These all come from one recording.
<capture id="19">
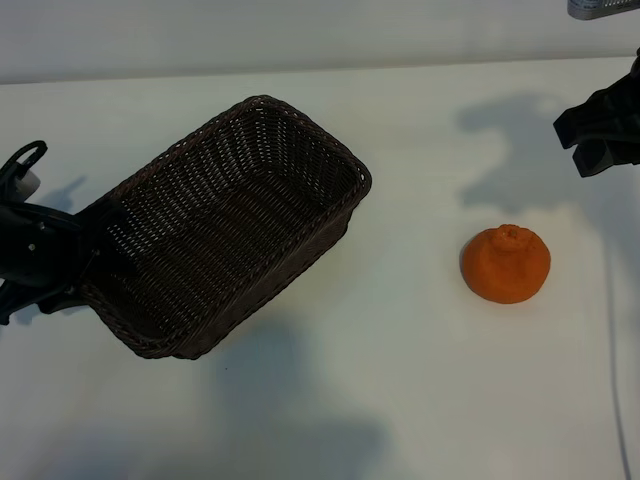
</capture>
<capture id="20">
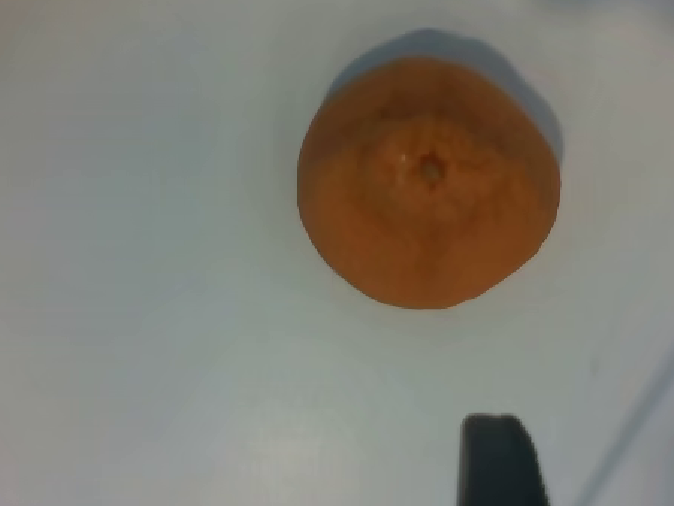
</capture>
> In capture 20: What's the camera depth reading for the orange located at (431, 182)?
approx. 261 millimetres
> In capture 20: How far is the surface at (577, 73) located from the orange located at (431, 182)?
approx. 95 millimetres
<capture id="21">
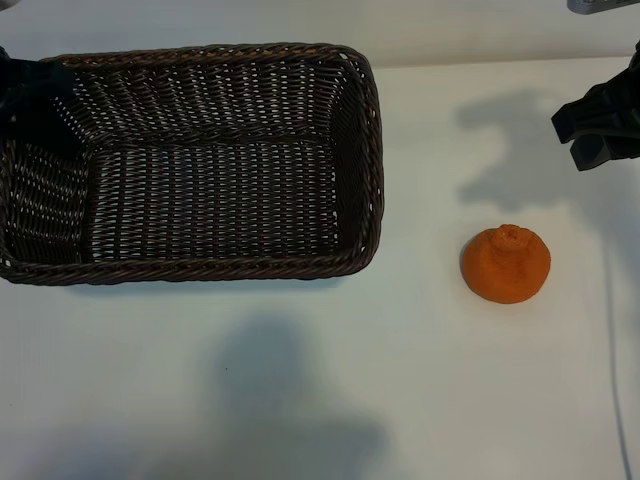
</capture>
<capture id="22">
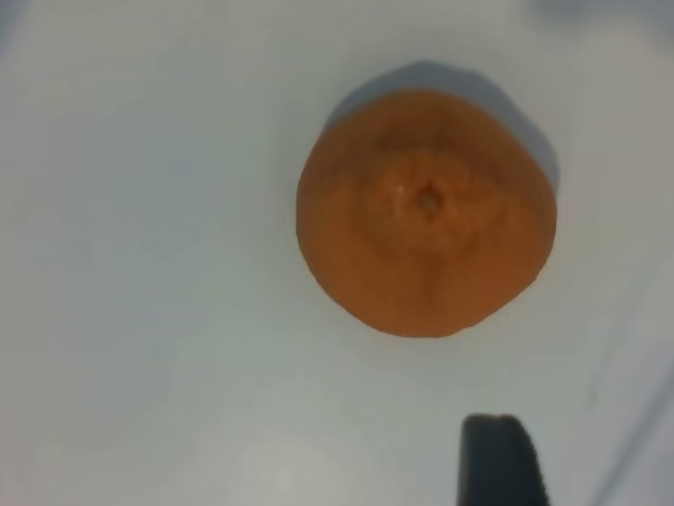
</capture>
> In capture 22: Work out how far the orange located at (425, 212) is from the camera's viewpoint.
approx. 264 millimetres
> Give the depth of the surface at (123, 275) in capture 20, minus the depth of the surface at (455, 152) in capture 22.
67 millimetres
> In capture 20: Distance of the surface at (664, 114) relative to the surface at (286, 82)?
approx. 154 millimetres
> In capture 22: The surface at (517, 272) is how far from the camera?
approx. 288 millimetres
